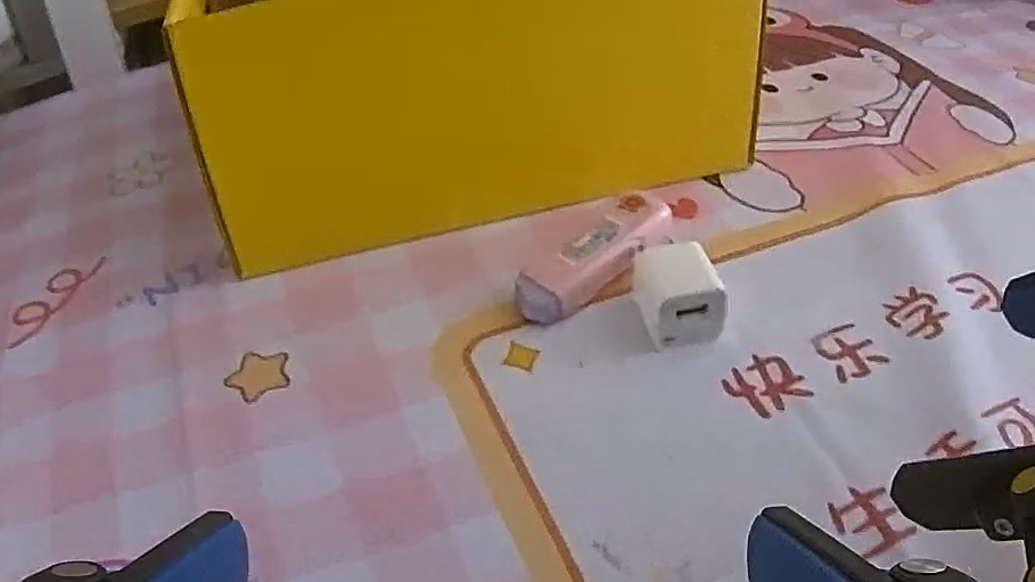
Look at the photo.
The real width of the white charger at x=678, y=292 is roughly 0.032 meters.
The segment joining the yellow-rimmed cardboard box at x=583, y=34 and the white charger at x=678, y=292 has a length of 0.109 meters.
The estimated depth of the white charger at x=678, y=292 from the camera is 0.290 meters.
